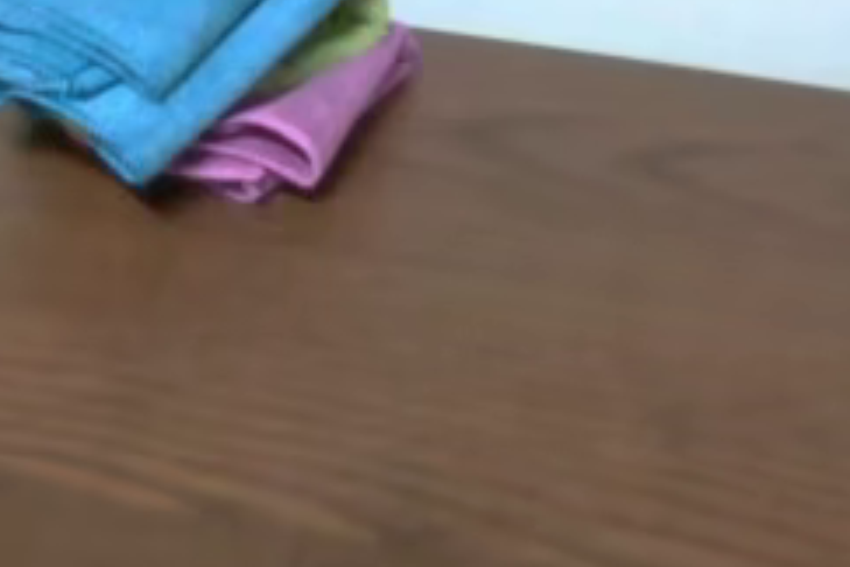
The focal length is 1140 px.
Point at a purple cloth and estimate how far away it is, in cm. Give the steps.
Position in the image: (264, 152)
Edges: (285, 92), (327, 169)
Size in the image = sqrt((327 - 285)^2 + (169 - 92)^2) = 88 px
Actual size ≈ 3.8 cm
Depth = focal length * actual size / size in the image = 1140 * 3.8 / 88 = 49.2 cm
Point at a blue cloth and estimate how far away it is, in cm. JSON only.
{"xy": [138, 8], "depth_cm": 43.2}
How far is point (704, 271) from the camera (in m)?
0.479
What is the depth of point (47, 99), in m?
0.434
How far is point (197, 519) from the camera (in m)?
0.361
